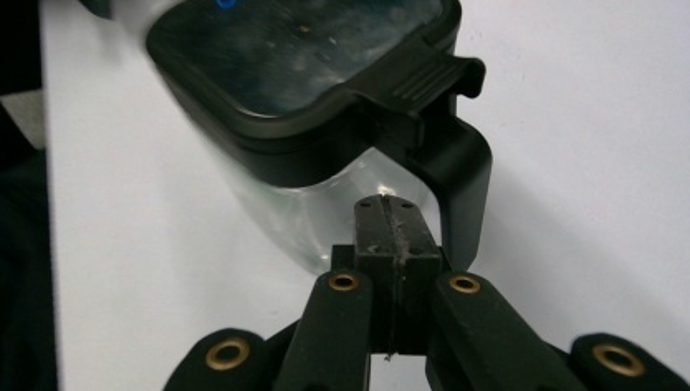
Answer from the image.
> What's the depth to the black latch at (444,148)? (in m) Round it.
approximately 0.09 m
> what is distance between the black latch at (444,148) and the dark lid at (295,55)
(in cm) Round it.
approximately 4 cm
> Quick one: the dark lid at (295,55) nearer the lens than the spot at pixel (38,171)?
yes
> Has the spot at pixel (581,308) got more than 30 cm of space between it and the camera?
no
